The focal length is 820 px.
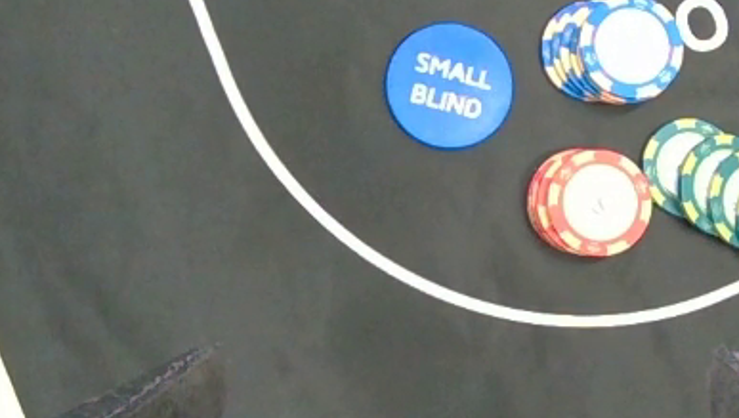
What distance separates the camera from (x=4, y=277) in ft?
1.049

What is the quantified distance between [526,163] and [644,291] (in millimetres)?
69

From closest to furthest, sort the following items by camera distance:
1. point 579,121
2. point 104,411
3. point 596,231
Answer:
point 104,411
point 596,231
point 579,121

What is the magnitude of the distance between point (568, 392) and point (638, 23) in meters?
0.143

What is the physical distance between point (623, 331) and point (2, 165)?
239mm

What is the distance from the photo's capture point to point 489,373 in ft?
1.014

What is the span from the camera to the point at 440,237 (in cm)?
31.4

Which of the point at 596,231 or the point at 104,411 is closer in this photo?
the point at 104,411

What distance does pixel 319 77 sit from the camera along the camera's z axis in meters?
0.321

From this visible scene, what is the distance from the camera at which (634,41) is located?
29.8 centimetres

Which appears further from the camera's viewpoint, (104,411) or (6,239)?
(6,239)

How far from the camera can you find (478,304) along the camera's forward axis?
1.021 feet

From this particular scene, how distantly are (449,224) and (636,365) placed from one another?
0.301 feet

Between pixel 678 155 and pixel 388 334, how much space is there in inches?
5.21

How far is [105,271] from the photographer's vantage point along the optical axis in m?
0.318

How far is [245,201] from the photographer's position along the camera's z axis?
1.045ft

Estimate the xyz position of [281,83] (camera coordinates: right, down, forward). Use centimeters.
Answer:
(-3.1, -4.7, 32.2)

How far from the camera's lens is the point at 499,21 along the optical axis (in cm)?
32.0

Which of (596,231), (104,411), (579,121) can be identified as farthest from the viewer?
(579,121)

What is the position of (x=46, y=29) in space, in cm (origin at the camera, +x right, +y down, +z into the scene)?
(-11.6, -6.6, 32.7)

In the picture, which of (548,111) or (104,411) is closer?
(104,411)

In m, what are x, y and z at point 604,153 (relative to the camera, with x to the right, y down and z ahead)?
(0.088, -0.021, 0.298)
